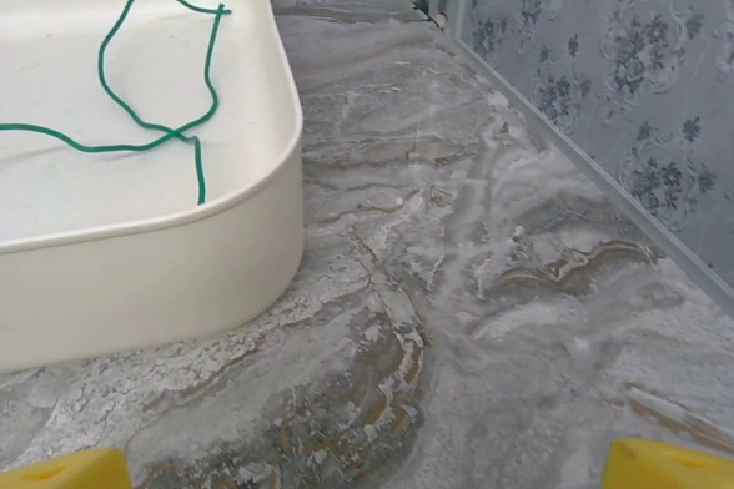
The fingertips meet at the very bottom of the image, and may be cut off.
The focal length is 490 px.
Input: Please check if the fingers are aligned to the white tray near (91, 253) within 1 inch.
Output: No
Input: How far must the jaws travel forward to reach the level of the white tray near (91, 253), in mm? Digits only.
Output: 65
